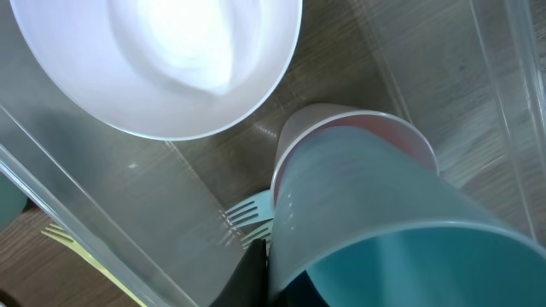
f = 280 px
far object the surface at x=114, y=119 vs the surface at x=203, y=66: surface at x=203, y=66
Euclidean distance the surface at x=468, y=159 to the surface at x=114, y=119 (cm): 24.6
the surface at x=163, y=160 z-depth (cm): 20.7
